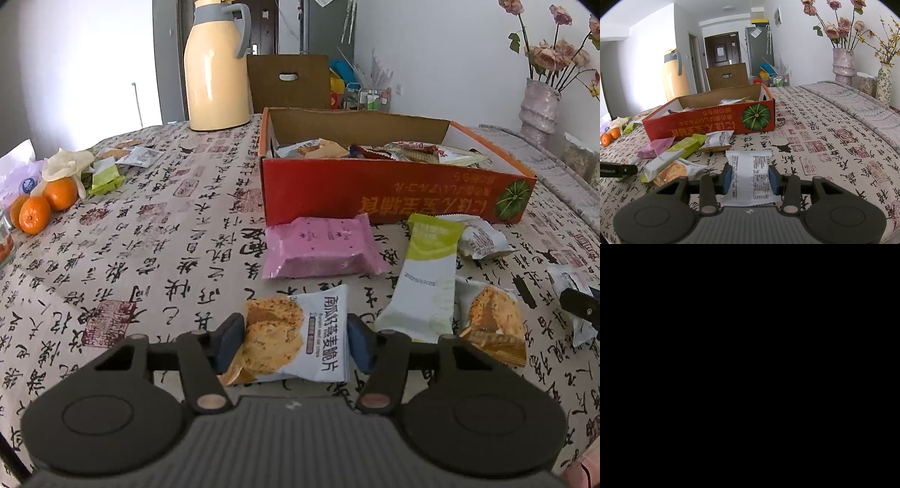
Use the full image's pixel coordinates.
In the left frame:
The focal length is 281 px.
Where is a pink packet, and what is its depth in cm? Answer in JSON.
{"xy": [319, 248], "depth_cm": 20.6}
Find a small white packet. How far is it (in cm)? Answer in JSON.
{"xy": [480, 240], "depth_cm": 21.3}
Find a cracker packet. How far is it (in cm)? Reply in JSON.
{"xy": [278, 338], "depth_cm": 13.4}
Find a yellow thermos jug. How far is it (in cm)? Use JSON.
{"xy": [217, 68], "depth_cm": 46.2}
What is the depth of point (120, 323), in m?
0.17
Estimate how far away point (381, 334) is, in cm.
10.1
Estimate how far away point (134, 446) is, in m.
0.04
